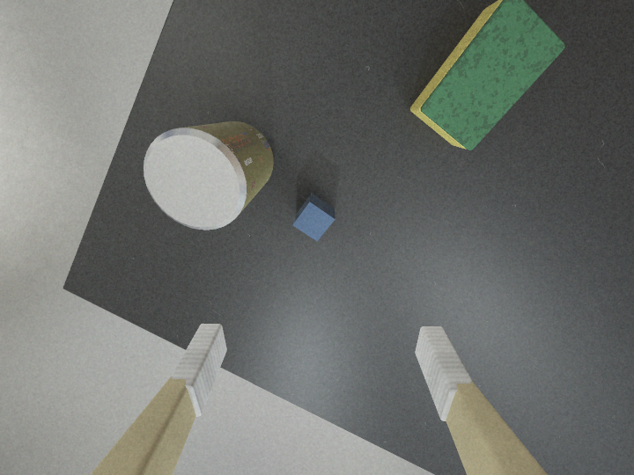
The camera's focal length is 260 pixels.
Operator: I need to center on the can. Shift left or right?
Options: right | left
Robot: left
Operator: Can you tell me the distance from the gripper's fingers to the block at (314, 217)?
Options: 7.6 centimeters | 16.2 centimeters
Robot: 16.2 centimeters
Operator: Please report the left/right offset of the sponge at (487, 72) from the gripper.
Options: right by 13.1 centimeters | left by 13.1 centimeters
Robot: right by 13.1 centimeters
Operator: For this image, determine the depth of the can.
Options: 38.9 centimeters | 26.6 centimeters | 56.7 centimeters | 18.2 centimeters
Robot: 18.2 centimeters
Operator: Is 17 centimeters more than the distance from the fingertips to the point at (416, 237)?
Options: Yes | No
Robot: No
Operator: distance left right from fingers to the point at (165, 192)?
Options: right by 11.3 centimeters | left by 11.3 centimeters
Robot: left by 11.3 centimeters
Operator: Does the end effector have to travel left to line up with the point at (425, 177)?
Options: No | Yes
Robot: No
